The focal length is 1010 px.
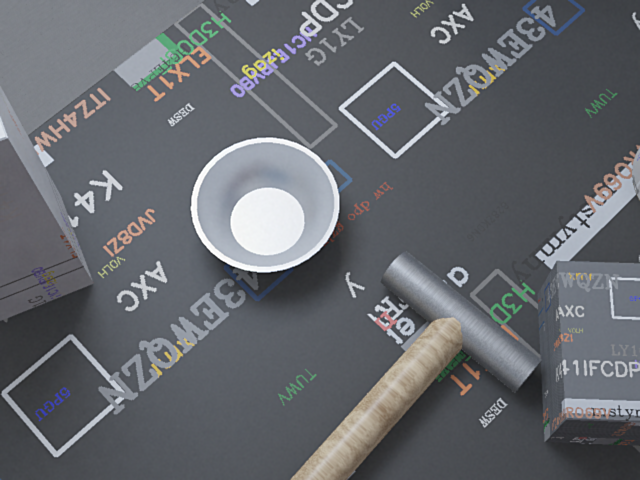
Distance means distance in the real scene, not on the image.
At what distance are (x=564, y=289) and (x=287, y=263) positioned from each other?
0.171 metres

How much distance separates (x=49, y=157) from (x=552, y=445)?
0.390m

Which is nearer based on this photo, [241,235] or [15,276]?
[15,276]

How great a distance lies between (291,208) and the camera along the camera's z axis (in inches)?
26.98

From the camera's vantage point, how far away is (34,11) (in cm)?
172.0

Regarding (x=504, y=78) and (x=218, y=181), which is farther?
(x=504, y=78)

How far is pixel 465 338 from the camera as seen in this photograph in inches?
24.78

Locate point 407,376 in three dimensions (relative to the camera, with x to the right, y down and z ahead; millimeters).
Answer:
(54, 83, 617)

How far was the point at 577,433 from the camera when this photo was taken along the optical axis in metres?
0.600

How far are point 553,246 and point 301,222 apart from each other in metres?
0.170

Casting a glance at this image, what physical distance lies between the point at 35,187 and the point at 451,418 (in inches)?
11.37

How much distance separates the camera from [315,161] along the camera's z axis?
0.668 meters

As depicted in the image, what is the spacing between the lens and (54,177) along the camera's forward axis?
0.700 metres

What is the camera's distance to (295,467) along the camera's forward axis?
620mm

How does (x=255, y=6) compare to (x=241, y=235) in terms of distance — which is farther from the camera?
(x=255, y=6)

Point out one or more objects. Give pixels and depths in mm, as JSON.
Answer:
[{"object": "hammer", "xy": [419, 366], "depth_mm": 619}]

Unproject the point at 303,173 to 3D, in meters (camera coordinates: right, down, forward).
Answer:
(-0.011, -0.045, 0.681)

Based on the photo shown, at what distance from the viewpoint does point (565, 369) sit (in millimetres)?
581
